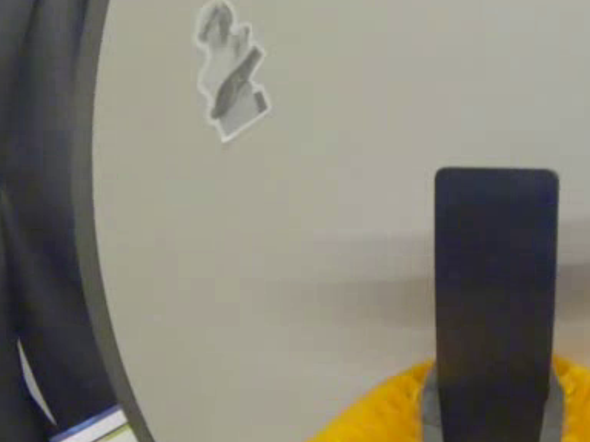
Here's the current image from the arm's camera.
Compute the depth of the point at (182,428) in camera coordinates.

Along the camera's viewing axis, the point at (182,428) is 25.8 cm out.

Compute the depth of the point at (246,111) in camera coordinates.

Along the camera's viewing axis, the point at (246,111) is 20.6 cm out.

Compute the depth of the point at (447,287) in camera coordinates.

Along the camera's viewing axis, the point at (447,287) is 12.2 cm out.

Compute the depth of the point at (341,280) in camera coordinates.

Along the camera's viewing axis, the point at (341,280) is 20.0 cm out.

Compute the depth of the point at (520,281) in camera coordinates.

Along the camera's viewing axis, the point at (520,281) is 11.5 cm out.

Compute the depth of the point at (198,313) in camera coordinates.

Along the camera's viewing axis, the point at (198,313) is 23.1 cm out.

